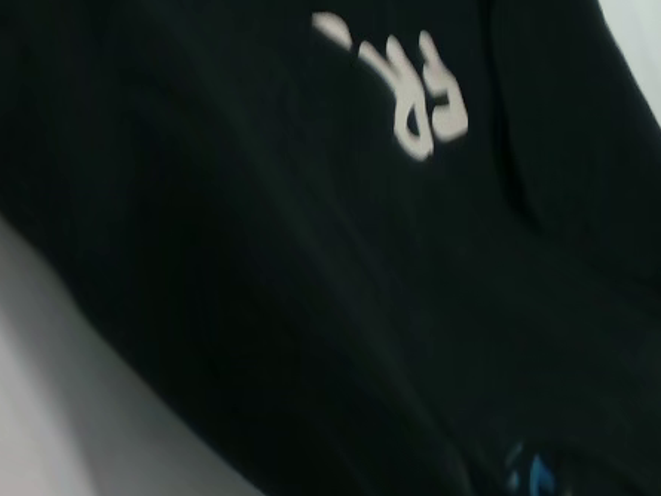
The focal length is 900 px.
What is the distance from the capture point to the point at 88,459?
0.20 m

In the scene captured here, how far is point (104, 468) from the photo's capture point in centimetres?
20.7

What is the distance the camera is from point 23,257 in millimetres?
203

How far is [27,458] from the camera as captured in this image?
0.628ft

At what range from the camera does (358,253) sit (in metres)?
0.30

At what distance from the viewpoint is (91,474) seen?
0.20 metres

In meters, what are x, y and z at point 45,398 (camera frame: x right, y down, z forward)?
(-0.062, 0.033, 0.199)

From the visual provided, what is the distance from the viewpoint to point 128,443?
8.40 inches

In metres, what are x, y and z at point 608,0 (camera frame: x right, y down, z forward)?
(0.204, -0.182, 0.671)

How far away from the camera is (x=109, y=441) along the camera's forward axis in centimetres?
20.9

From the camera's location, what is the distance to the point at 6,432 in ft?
0.62

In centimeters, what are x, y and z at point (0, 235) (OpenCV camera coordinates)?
(-7.3, -0.3, 20.0)
